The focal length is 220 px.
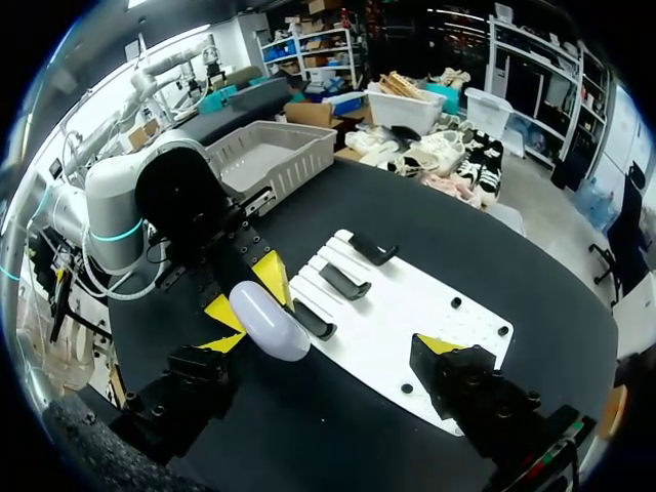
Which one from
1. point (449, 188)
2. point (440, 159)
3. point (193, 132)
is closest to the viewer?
point (449, 188)

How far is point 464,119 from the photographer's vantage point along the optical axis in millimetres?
945

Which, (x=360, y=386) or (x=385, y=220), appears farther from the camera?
(x=385, y=220)

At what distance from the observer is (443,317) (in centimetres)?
23.4

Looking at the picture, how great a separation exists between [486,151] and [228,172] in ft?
3.567

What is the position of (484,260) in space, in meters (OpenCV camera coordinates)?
(0.233, 0.005, 0.273)

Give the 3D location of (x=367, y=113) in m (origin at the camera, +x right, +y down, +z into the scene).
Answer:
(0.336, -1.390, 1.732)

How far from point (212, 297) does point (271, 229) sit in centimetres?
24.1

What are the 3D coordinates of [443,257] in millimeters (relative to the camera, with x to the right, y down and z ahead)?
(162, 1, 288)

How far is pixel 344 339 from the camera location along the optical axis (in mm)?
240

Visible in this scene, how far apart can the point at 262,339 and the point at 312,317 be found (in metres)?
0.136

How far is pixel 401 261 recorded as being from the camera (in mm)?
286

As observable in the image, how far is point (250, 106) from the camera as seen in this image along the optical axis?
98.7 cm

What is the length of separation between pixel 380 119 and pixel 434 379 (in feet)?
4.277

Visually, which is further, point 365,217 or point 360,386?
point 365,217

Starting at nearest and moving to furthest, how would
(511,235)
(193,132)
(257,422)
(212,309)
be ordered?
1. (212,309)
2. (257,422)
3. (511,235)
4. (193,132)

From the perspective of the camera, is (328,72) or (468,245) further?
(328,72)

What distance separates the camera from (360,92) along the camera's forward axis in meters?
1.845

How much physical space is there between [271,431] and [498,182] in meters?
0.972

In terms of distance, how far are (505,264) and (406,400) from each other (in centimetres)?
25.3

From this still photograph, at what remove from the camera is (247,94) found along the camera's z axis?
93.8 cm

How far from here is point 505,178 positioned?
4.902 ft

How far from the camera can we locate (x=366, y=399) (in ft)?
0.663
